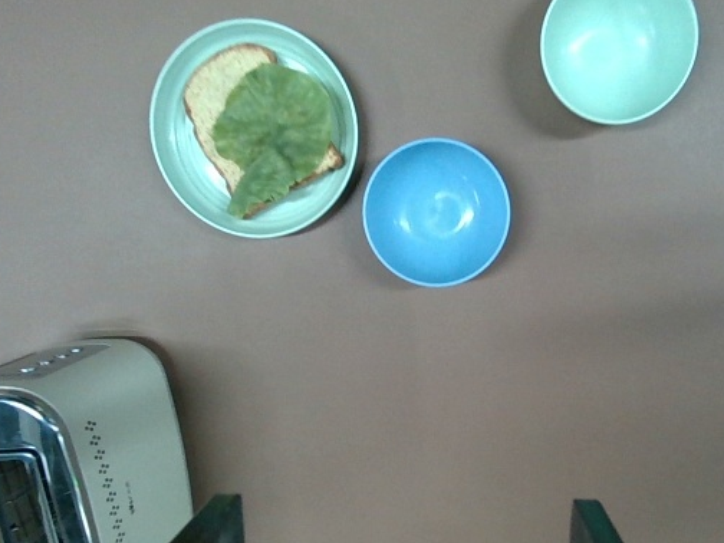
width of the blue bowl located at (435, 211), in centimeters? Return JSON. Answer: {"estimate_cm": 13.4}
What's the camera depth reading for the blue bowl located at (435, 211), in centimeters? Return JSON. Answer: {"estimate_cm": 55.1}
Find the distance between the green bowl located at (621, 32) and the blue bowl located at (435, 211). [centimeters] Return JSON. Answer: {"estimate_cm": 23.9}
